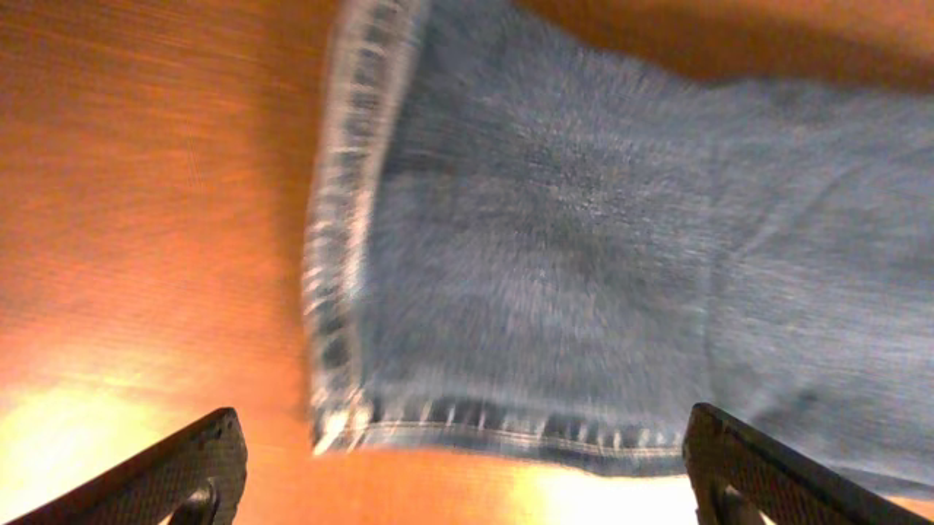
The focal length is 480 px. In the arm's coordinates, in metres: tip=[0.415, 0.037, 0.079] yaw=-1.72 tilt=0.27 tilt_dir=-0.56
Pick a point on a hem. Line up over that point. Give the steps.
Hem: pixel (339, 248)
Spot straight below the gripper: (440, 306)
Error right in the picture ~ -0.037 m
Error up in the picture ~ 0.022 m
Picture right, in the arm's axes = (cos(yaw), sin(yaw)) = (cos(-1.72), sin(-1.72)) = (-0.149, -0.989)
Picture up, in the arm's axes = (-sin(yaw), cos(yaw)) = (0.989, -0.149)
Move = error right * picture right + error up * picture up = -0.037 * (-0.149, -0.989) + 0.022 * (0.989, -0.149) = (0.027, 0.033) m
Target = tip + move = (0.415, 0.037) + (0.027, 0.033) = (0.442, 0.070) m
Distance to move = sqrt(0.027**2 + 0.033**2) = 0.043 m
Already lined up (within 0.02 m)? 0.043 >= 0.02, so no
